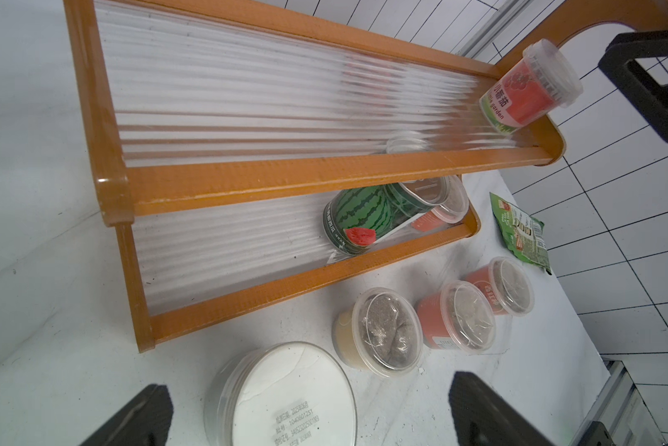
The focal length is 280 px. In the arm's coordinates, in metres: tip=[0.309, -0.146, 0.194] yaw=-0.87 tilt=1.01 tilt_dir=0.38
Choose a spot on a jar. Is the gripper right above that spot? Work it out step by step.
Jar: pixel (282, 407)
Where the gripper would land: (226, 388)
Error right in the image ≈ 0.031 m
Error up in the image ≈ -0.009 m
Image right, in the arm's axes = (cos(yaw), sin(yaw)) = (cos(-0.87), sin(-0.87)) = (0.645, -0.764)
Image up, in the arm's axes = (-sin(yaw), cos(yaw)) = (0.764, 0.645)
Move = error right · image right + error up · image up = 0.031 · (0.645, -0.764) + (-0.009) · (0.764, 0.645) = (0.013, -0.029) m
New position = tip + move = (0.309, -0.146) + (0.013, -0.029) = (0.322, -0.175) m
Length of the move = √(0.013² + (-0.029)²) = 0.032 m
Lined up (within 0.02 m)? 0.032 ≥ 0.02, so no
